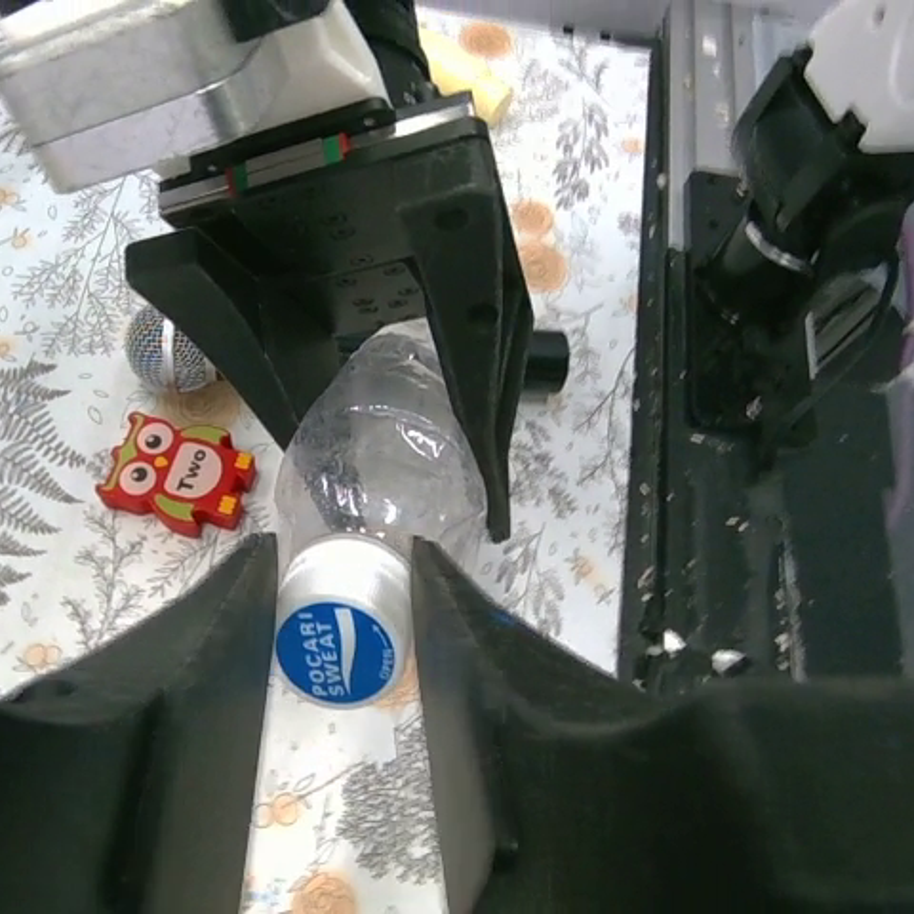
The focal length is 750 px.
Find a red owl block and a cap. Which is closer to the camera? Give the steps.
Red owl block: pixel (185, 476), depth ≈ 36.9 cm
Cap: pixel (347, 589), depth ≈ 14.6 cm
Comparison: 14.6 < 36.9
Closer: cap
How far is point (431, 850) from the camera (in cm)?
31.9
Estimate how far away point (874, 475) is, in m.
0.410
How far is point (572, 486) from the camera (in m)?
0.397
